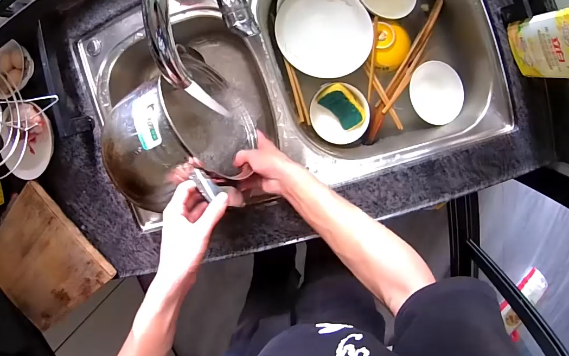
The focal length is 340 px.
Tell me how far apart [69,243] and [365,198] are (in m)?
0.599

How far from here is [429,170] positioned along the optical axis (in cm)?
56.6

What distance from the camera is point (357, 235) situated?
1.350 ft

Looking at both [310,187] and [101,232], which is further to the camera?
[101,232]

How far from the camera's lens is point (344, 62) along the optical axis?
0.655 metres

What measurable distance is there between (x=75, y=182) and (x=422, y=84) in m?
0.758

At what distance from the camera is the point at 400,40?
2.108ft

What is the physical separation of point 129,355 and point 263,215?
341 mm

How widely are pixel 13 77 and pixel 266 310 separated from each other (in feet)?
2.369

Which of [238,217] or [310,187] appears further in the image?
[238,217]

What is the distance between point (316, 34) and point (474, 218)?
4.080 feet

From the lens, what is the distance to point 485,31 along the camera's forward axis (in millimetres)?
525

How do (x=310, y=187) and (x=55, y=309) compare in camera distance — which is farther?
(x=55, y=309)

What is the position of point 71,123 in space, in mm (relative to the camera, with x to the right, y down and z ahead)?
(-371, -102, 499)

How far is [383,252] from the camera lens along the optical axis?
0.387m

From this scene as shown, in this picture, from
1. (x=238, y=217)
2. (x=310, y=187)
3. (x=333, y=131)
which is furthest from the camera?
(x=333, y=131)

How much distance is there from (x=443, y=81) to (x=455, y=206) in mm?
939

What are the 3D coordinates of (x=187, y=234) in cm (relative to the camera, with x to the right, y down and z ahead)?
(-11.8, 7.1, 39.9)

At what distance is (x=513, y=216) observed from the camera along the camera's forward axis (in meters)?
1.416

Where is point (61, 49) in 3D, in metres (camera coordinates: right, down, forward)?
(-0.435, -0.272, 0.531)

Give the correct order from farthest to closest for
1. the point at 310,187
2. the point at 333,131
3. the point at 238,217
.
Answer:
the point at 333,131 → the point at 238,217 → the point at 310,187

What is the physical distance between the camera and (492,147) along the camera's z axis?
54.9 cm

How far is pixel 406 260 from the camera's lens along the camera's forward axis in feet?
1.235
